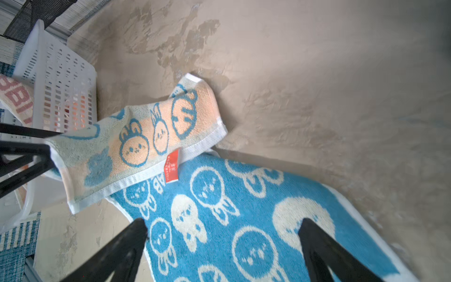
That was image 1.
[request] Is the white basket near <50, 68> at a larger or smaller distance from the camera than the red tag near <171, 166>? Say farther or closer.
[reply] Farther.
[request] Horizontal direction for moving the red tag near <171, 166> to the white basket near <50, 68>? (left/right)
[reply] Left.
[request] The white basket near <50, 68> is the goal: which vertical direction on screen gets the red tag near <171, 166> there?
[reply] Up.
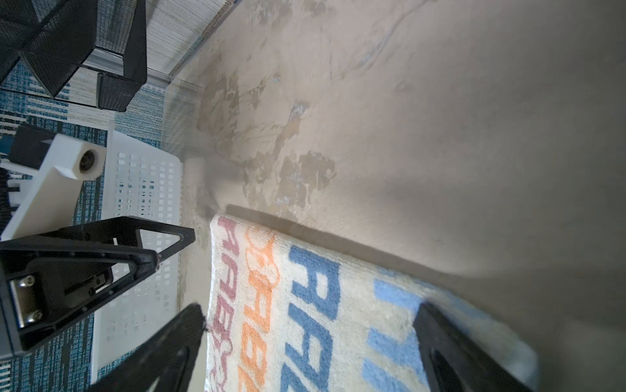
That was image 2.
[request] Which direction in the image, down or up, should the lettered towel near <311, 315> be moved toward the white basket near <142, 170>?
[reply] Up.
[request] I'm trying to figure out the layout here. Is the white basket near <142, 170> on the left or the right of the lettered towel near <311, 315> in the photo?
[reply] Left.
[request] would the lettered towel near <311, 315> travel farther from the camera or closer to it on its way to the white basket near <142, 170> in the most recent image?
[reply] Farther.
